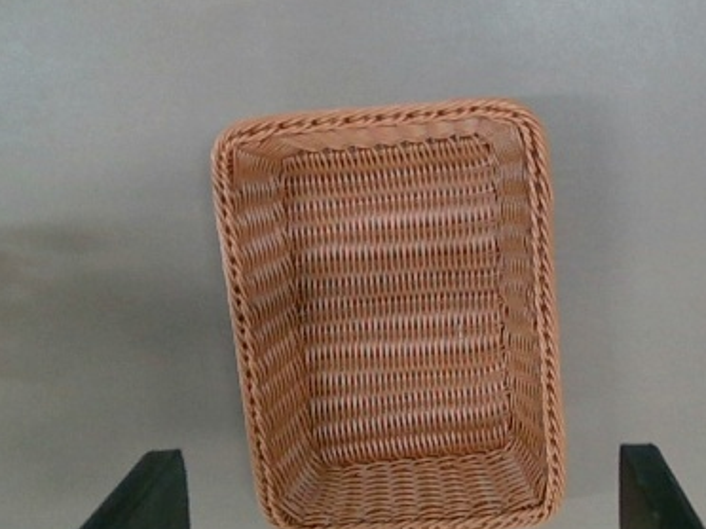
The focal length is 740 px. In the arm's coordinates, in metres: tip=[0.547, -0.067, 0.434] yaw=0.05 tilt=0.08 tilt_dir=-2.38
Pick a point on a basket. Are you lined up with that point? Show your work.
Basket: pixel (386, 237)
Spot straight below the gripper: (466, 176)
Offset right in the image ≈ -0.066 m
Offset up in the image ≈ -0.050 m
Image right, in the arm's axes = (cos(yaw), sin(yaw)) = (cos(0.05), sin(0.05)) = (0.999, 0.050)
Image up, in the arm's axes = (-sin(yaw), cos(yaw)) = (-0.050, 0.999)
Move = offset right × image right + offset up × image up = -0.066 × (0.999, 0.050) + (-0.050) × (-0.050, 0.999) = (-0.063, -0.053) m
Target = tip + move = (0.547, -0.067) + (-0.063, -0.053) = (0.484, -0.120) m
Length of the move = √((-0.063)² + (-0.053)²) = 0.082 m
Lined up (within 0.02 m)? 0.082 ≥ 0.02, so no
